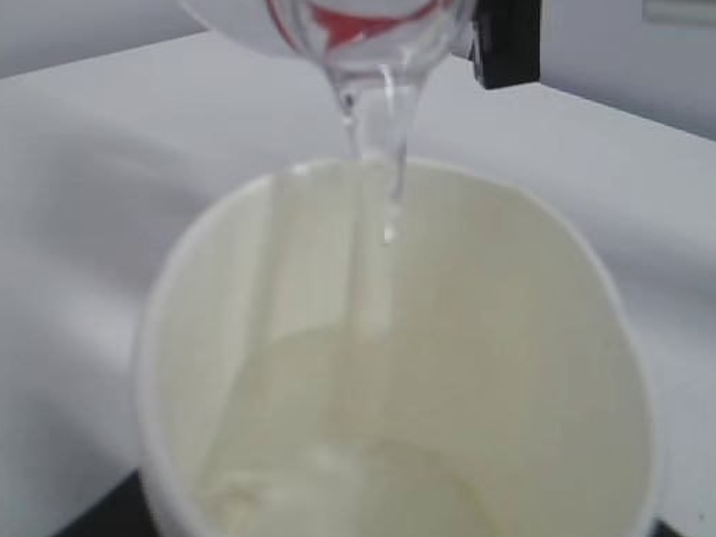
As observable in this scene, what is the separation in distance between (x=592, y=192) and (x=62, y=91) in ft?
1.081

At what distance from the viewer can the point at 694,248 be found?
388 millimetres

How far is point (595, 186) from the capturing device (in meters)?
0.438

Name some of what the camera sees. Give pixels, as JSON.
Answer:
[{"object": "cup", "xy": [397, 416]}, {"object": "stream", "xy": [378, 183]}]

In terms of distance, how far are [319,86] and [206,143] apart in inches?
5.49

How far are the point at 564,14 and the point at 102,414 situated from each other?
509 millimetres

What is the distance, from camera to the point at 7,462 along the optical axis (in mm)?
199

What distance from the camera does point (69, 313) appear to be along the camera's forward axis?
0.836 feet

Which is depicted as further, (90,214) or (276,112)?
(276,112)

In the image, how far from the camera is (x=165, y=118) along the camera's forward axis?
16.16 inches

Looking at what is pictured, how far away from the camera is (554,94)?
588 mm

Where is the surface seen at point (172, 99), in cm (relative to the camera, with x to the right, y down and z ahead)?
(-11.7, -10.6, 43.5)

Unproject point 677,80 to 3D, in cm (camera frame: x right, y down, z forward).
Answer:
(25.4, -15.0, 54.9)

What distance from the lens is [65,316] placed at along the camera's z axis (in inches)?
9.97

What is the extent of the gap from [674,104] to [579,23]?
0.102 meters

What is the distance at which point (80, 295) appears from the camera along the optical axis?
0.264 metres

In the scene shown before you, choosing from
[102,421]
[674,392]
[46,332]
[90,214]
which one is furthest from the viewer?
[90,214]

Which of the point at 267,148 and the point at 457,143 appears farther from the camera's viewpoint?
the point at 457,143
